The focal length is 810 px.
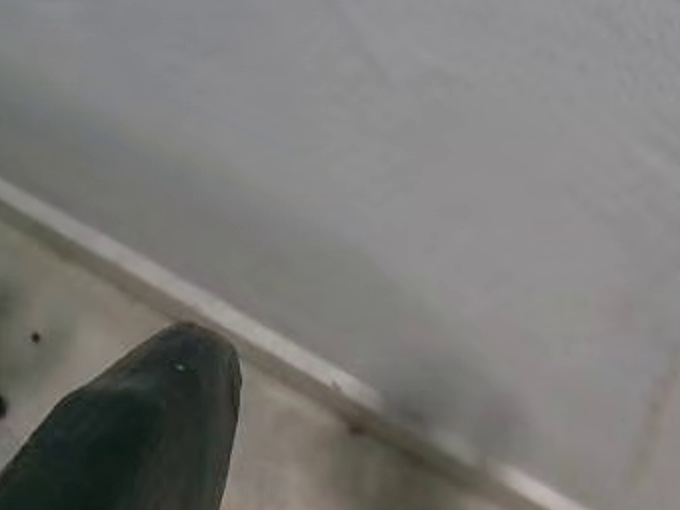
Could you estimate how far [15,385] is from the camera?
32.95 inches

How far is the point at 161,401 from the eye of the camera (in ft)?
0.254

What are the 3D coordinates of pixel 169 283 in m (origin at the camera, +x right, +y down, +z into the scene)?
(-0.150, 0.026, 0.736)

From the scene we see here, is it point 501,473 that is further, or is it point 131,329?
point 131,329

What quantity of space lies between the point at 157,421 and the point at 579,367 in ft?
1.105

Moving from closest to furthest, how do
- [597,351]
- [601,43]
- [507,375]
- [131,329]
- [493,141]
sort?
[601,43] < [493,141] < [597,351] < [507,375] < [131,329]

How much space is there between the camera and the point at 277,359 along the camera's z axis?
2.280 feet

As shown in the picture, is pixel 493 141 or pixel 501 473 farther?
pixel 501 473

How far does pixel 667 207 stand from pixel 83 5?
264 mm

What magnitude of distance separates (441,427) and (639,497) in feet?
0.574

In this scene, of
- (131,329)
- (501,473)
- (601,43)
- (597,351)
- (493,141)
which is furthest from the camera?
(131,329)

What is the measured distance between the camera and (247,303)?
25.49 inches

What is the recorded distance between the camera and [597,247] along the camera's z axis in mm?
291

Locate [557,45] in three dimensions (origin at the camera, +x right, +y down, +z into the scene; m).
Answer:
(0.061, -0.059, 0.227)

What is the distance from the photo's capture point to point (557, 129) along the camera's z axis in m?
0.254

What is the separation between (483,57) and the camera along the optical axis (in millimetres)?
250

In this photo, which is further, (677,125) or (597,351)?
(597,351)

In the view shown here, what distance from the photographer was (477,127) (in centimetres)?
27.8

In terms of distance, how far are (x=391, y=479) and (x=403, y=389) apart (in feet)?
0.522

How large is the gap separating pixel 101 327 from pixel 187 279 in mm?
188

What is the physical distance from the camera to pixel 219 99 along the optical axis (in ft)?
1.218

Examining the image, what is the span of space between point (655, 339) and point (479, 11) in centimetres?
15.9

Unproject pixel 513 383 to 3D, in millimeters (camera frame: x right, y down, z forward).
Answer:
(99, 73, 450)
